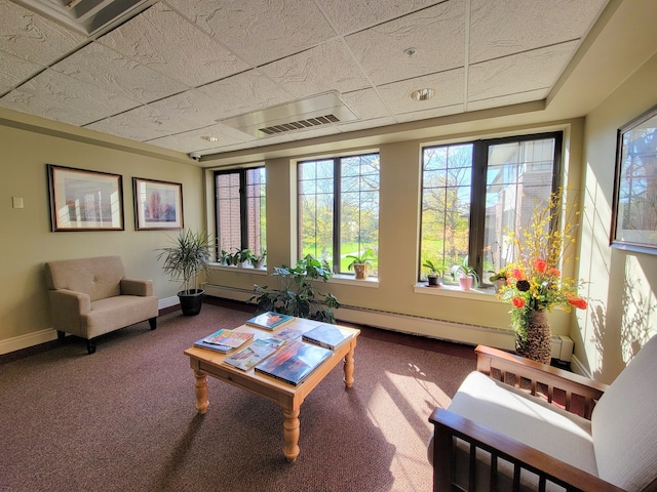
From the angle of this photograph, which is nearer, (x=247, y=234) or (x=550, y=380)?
(x=550, y=380)

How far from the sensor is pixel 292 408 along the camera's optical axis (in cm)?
142

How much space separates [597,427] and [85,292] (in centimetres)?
433

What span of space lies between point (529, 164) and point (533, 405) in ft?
7.56

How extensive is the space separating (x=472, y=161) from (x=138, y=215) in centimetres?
432

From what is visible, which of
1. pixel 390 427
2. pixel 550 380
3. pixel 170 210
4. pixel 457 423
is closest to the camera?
pixel 457 423

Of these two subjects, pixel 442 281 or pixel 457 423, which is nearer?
pixel 457 423

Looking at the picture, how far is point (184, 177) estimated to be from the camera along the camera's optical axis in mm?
4262

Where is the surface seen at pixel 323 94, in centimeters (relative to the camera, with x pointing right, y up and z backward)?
(-4, 121, -214)

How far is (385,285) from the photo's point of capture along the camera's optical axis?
3227 mm

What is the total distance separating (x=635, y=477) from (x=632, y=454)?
8cm

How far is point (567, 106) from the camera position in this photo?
2121mm

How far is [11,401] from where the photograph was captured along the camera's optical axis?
1945 mm

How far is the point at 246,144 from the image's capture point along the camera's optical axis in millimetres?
3479

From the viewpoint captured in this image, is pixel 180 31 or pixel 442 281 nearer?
pixel 180 31

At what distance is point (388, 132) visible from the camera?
9.23 feet

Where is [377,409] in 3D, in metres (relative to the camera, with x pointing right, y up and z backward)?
(0.35, -1.16, -1.89)

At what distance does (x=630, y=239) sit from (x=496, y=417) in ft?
4.53

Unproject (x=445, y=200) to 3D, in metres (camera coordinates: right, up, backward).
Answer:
(1.32, 0.52, -3.03)

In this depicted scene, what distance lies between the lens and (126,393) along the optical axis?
206 cm

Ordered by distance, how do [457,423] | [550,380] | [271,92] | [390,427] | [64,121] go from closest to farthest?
[457,423]
[550,380]
[390,427]
[271,92]
[64,121]

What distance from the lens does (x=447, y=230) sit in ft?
9.99

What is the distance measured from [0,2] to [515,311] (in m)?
3.63
